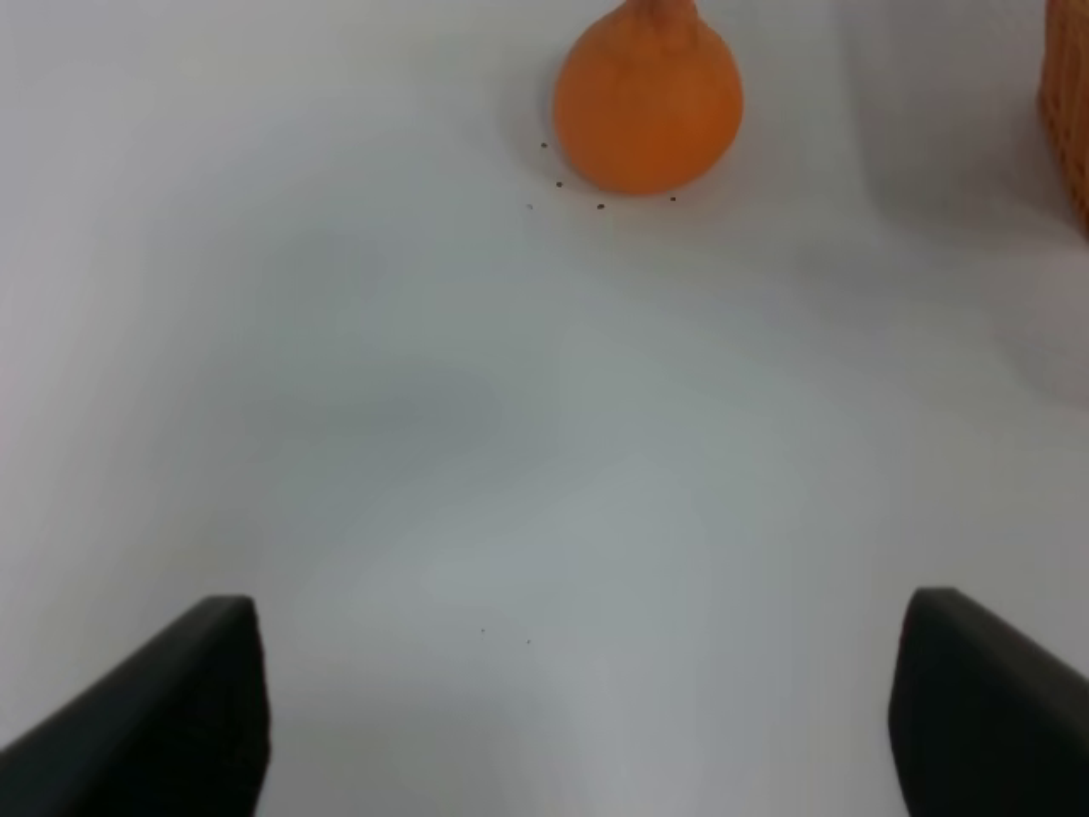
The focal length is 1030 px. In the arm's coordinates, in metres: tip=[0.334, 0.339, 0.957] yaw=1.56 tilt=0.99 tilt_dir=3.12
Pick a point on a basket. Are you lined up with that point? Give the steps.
Basket: at (1064, 84)
Going straight down, the gripper lands: below the picture
Gap right in the picture ≈ 0.225 m
Gap up in the picture ≈ 0.327 m
Picture right, in the arm's axes = (cos(yaw), sin(yaw)) = (cos(1.56), sin(1.56)) = (0.011, 1.000)
Picture up, in the arm's axes = (-sin(yaw), cos(yaw)) = (-1.000, 0.011)
Move = gap right · picture right + gap up · picture up = 0.225 · (0.011, 1.000) + 0.327 · (-1.000, 0.011) = (-0.325, 0.229) m
New position = tip + move = (0.334, 0.339) + (-0.325, 0.229) = (0.009, 0.568) m
Distance to move = √((-0.325)² + 0.229²) = 0.398 m
Lined up (within 0.02 m)? 0.398 ≥ 0.02, so no
